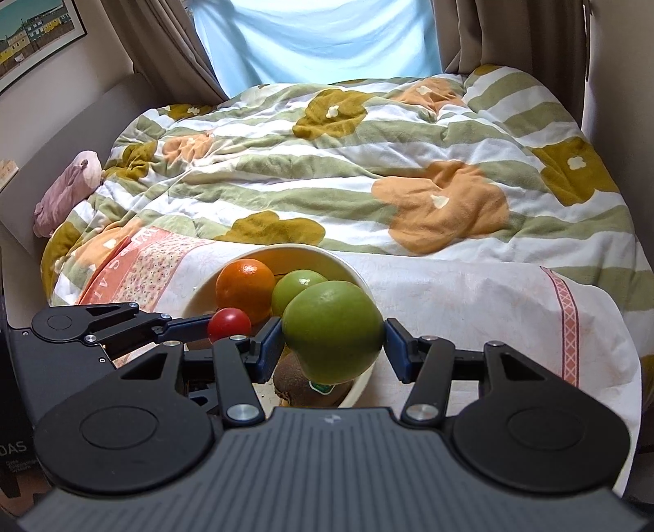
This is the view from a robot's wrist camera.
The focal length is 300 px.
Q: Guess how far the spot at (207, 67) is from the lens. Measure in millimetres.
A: Roughly 1294mm from the viewpoint.
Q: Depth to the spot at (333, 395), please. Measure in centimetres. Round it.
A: Estimated at 20cm.
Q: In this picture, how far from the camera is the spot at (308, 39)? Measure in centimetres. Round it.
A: Depth: 118cm.
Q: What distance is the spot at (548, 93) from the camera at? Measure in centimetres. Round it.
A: About 63cm from the camera.
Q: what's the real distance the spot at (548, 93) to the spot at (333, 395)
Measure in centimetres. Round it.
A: Somewhere around 96cm.
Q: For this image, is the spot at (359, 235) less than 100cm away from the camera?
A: Yep.
